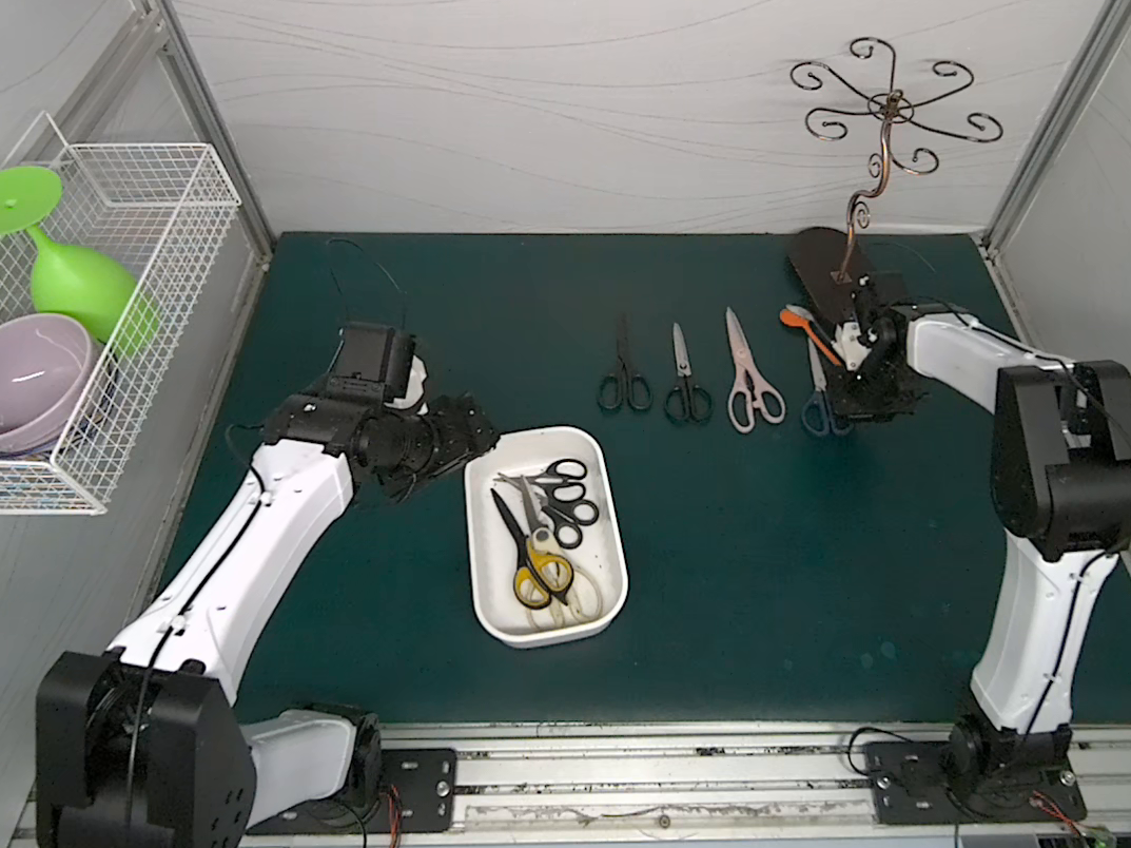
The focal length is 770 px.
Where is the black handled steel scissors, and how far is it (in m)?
(689, 401), 1.033 m
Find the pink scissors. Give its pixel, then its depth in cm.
(754, 398), 104.5 cm
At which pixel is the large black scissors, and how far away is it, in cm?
(628, 387), 106.1 cm
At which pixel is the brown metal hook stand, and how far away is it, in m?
(836, 268), 1.162 m
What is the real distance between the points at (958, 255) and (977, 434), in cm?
32.9
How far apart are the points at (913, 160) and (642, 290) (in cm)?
45.1
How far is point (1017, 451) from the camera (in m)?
0.57
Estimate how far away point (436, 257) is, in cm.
122.7
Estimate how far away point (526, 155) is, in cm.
114.0
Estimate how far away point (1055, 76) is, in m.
1.05
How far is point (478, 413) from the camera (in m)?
0.76
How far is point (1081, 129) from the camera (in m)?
1.07
